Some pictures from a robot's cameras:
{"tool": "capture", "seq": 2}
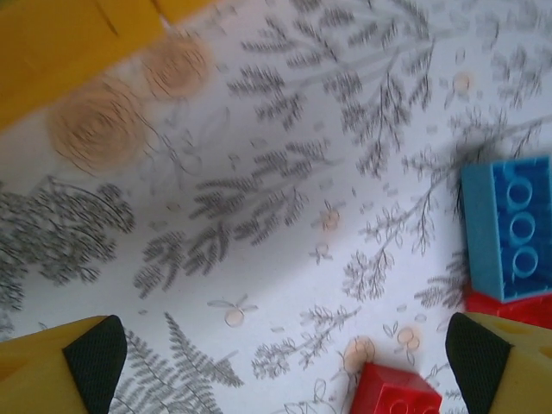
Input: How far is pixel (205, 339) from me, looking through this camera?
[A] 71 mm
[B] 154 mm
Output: [B] 154 mm
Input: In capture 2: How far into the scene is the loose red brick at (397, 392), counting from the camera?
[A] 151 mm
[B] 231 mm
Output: [A] 151 mm
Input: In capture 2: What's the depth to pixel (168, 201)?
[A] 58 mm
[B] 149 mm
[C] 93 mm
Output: [B] 149 mm
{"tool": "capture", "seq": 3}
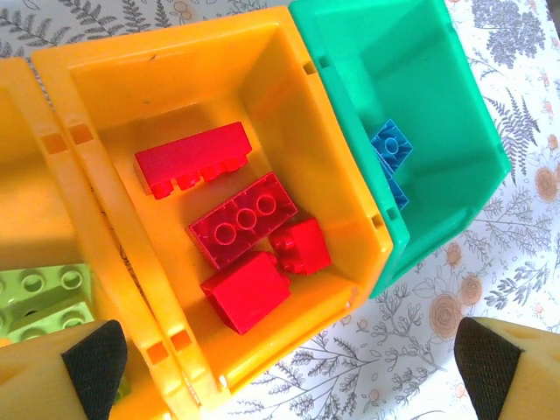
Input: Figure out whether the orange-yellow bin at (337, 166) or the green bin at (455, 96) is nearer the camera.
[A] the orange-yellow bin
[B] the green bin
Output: [A] the orange-yellow bin
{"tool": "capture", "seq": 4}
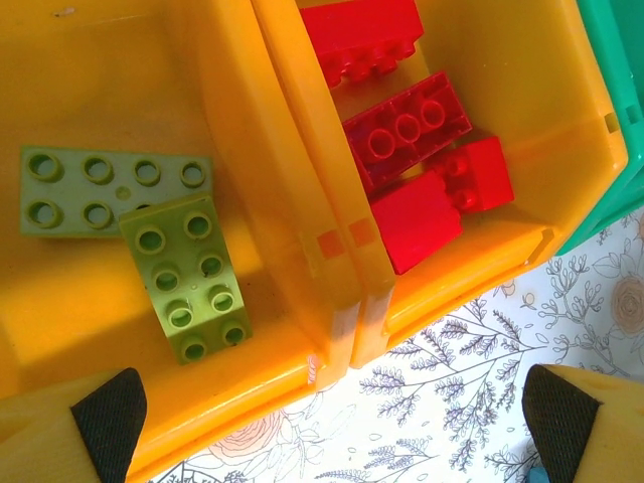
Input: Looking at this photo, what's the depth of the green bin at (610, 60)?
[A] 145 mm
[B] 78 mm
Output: [A] 145 mm
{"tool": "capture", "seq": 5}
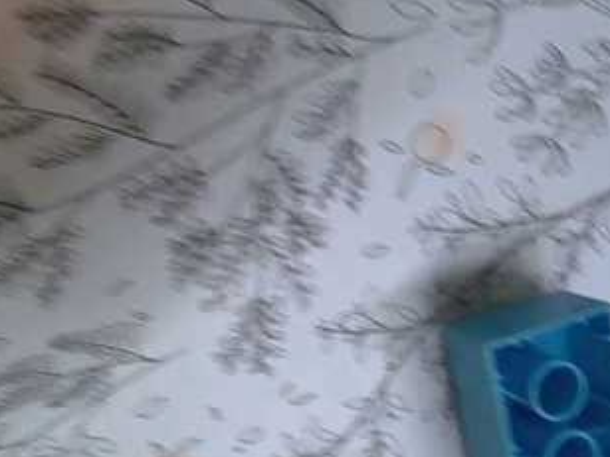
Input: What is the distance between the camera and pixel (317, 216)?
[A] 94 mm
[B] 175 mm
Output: [B] 175 mm
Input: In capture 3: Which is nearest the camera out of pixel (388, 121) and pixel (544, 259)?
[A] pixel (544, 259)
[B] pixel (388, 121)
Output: [B] pixel (388, 121)
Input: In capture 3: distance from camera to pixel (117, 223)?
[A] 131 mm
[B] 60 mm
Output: [A] 131 mm
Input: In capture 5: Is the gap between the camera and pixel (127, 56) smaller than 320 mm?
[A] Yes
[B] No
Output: [A] Yes
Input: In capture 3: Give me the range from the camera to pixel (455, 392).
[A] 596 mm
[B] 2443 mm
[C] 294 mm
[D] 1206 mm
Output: [C] 294 mm
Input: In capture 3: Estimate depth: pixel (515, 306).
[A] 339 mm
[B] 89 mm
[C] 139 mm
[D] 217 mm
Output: [A] 339 mm
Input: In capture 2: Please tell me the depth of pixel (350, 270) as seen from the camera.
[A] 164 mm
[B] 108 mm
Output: [A] 164 mm
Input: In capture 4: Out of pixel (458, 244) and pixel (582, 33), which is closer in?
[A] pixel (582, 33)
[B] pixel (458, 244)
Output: [A] pixel (582, 33)
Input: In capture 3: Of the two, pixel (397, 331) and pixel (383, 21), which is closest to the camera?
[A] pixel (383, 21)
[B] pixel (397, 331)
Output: [A] pixel (383, 21)
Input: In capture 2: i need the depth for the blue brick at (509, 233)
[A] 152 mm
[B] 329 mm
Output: [A] 152 mm
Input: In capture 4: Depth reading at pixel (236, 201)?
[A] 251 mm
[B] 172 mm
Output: [B] 172 mm
